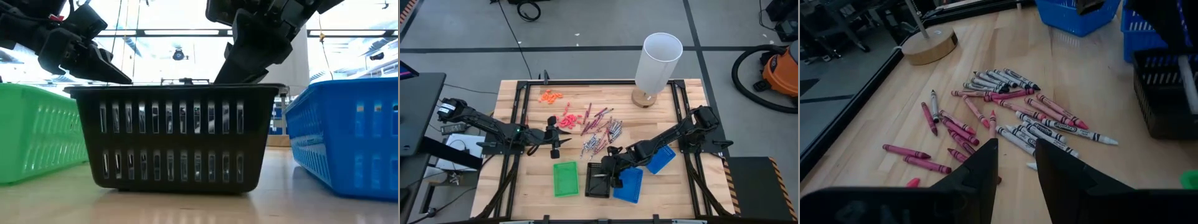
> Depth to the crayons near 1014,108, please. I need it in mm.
303
